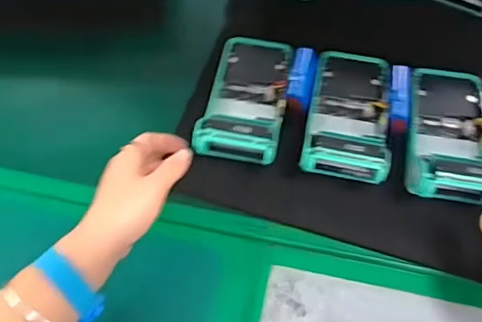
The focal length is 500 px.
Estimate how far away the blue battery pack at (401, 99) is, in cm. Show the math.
Edges: (400, 65), (398, 133)
True span ≈ 7.1 cm
Span in the image = sqrt((400 - 398)^2 + (133 - 65)^2) = 68 px
Depth = focal length * true span / span in the image = 500 * 7.1 / 68 = 52.2 cm
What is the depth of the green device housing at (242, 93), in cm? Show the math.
Edges: (252, 38), (231, 160)
True span ≈ 12.8 cm
Span in the image = sqrt((252 - 231)^2 + (160 - 38)^2) = 124 px
Depth = focal length * true span / span in the image = 500 * 12.8 / 124 = 51.6 cm
